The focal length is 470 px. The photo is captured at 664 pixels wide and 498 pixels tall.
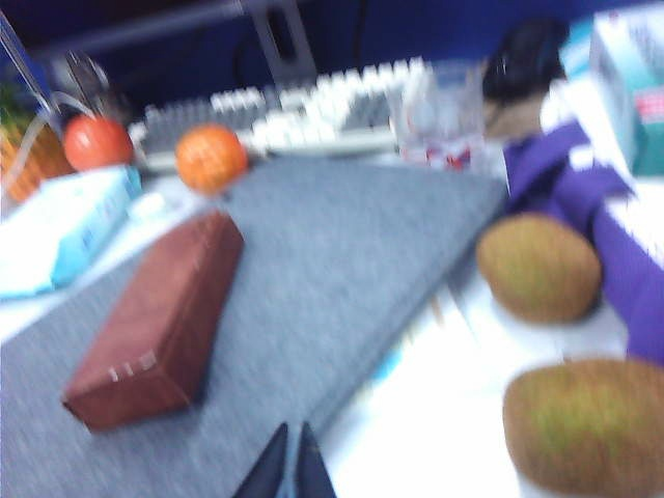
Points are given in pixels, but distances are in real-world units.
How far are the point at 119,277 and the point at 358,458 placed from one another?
265 mm

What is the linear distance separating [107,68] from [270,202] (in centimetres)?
46.0

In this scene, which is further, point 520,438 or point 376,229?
point 376,229

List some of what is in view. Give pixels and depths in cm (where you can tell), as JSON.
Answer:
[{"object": "grey sleeve", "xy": [342, 270], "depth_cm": 30.5}, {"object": "glasses case", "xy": [157, 327]}]

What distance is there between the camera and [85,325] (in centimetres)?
35.9

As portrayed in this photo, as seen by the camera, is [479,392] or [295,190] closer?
[479,392]

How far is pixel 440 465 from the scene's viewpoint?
0.225 m

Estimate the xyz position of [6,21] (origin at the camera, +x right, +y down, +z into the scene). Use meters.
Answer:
(-0.410, -0.280, 0.579)

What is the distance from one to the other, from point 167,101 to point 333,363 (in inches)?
26.01

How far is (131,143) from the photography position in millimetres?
607

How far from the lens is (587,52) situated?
1.433ft

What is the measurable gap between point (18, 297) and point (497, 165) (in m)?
0.471

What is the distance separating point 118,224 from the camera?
0.537 m

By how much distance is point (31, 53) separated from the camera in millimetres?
601

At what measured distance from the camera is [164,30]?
21.25 inches

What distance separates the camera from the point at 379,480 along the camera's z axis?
226 millimetres

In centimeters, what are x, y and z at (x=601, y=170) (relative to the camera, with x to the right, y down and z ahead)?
(15.2, -4.4, 27.5)

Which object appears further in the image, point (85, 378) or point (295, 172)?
point (295, 172)
